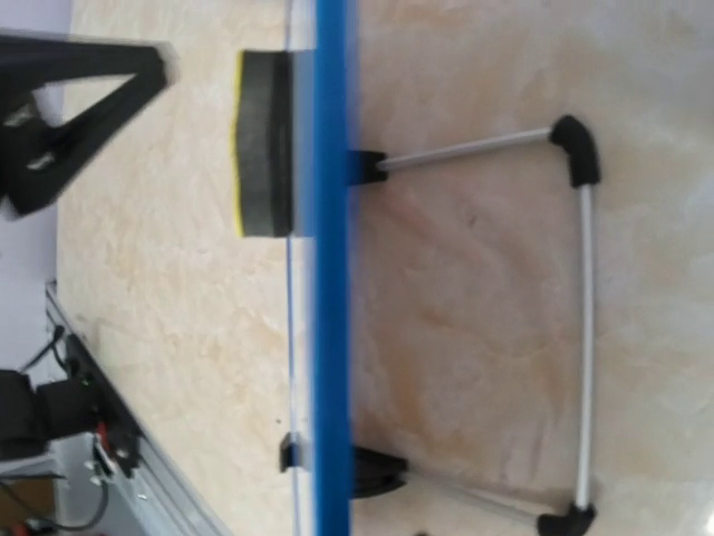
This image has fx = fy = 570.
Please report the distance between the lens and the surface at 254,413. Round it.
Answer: Approximately 14 inches
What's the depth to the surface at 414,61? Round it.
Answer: Approximately 9 inches
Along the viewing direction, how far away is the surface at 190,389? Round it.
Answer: Approximately 17 inches
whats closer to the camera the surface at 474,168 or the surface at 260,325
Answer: The surface at 474,168
